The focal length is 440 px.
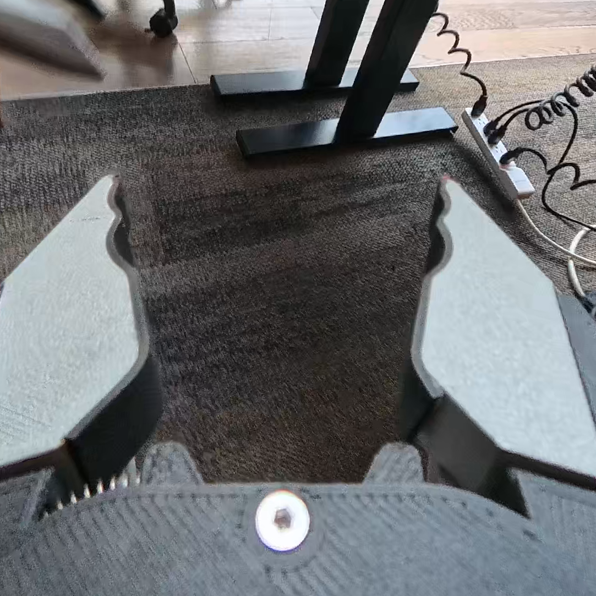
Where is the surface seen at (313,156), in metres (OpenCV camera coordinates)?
(0.032, -0.323, 0.945)

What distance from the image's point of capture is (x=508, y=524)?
0.185ft

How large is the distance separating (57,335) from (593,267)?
112.0 cm

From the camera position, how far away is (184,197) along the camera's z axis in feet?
2.70

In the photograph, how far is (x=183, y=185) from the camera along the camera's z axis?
835 millimetres

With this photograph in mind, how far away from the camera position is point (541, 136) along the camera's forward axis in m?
1.16

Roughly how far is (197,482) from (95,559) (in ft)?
0.04

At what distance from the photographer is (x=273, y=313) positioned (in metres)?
0.76

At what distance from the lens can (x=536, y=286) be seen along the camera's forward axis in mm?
92

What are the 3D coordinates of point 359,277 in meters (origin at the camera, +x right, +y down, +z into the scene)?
(0.110, -0.050, 0.831)

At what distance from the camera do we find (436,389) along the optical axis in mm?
73

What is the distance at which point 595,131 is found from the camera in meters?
1.22

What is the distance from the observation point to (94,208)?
106mm

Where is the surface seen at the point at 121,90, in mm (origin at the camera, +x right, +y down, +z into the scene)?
(-397, -470, 906)
